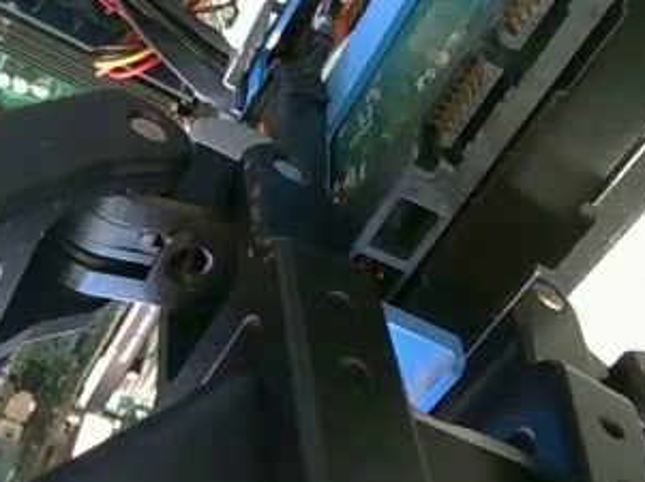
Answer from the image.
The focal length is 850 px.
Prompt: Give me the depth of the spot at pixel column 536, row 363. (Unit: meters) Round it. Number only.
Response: 0.10

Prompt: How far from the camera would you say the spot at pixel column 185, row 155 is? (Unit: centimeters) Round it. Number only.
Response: 11

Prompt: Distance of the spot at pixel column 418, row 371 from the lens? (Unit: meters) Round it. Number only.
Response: 0.12

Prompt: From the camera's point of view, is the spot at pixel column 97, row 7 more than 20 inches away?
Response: no

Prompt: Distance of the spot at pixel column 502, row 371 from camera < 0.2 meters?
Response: yes

